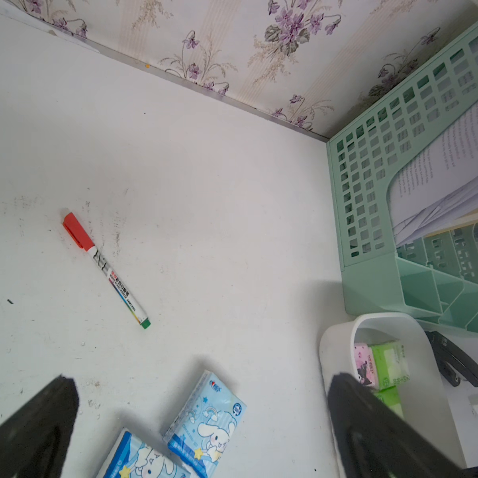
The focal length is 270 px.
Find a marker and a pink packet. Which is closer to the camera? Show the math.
Marker: pixel (72, 224), depth: about 28.8 cm
Pink packet: pixel (365, 359), depth: about 36.5 cm
Depths: 28.8 < 36.5
Closer to the camera: marker
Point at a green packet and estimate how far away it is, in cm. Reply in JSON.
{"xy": [388, 354], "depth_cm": 38.0}
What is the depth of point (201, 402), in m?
0.269
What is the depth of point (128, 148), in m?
0.357
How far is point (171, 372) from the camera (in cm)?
29.1
